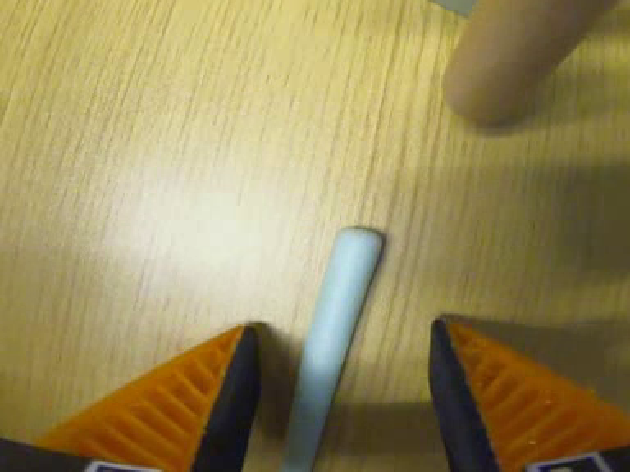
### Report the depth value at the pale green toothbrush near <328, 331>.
0.147 m

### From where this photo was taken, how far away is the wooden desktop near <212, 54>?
0.155 m

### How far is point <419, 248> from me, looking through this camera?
0.152 m

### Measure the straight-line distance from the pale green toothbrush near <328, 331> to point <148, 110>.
0.093 m

